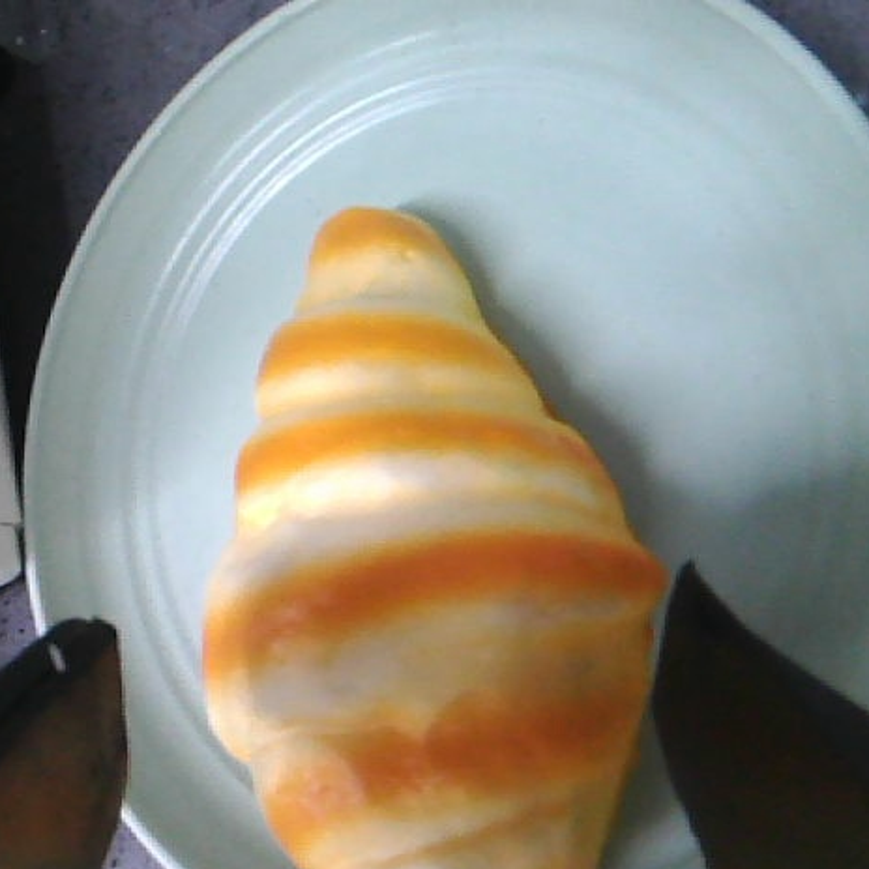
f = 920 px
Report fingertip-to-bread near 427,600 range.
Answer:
0.6 inches
